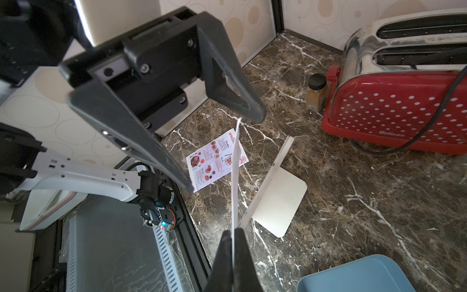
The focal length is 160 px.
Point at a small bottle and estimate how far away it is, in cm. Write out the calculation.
Pixel: (317, 91)
Endpoints: (307, 90), (326, 94)
Size in pixels = √((326 - 307)² + (94 - 90)²) = 19 px
True size ≈ 5.3 cm
Distance = focal length · true size / size in pixels = 160 · 5.3 / 19 = 44.6 cm
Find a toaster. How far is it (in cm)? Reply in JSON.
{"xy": [386, 94], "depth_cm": 29.2}
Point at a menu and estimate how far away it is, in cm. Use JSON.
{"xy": [210, 161], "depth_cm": 57.0}
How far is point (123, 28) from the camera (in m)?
0.12
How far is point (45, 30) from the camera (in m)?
0.13
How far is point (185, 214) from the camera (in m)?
0.52
